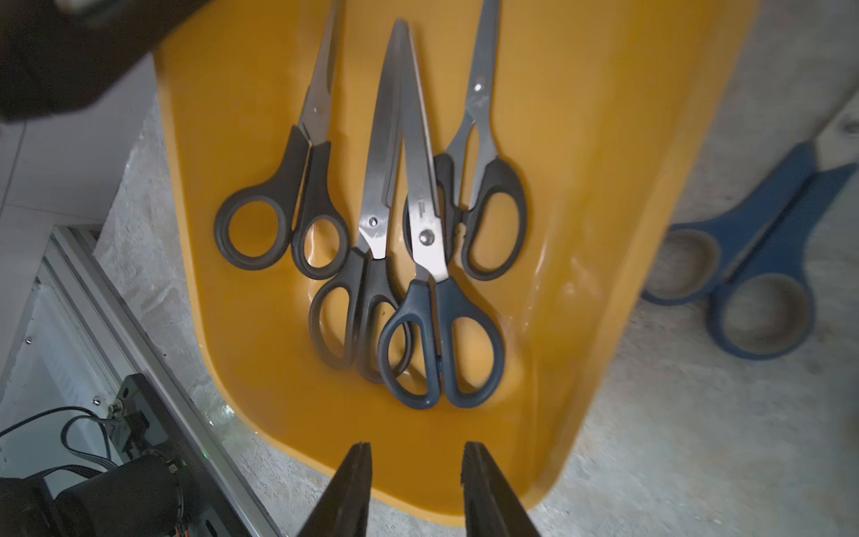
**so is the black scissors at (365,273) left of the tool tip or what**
yep

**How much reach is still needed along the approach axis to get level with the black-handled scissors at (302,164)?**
104 mm

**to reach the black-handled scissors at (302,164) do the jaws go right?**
nope

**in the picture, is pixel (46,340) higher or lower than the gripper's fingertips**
higher

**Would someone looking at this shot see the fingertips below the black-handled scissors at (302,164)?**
yep

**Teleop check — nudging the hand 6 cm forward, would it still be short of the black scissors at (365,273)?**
yep

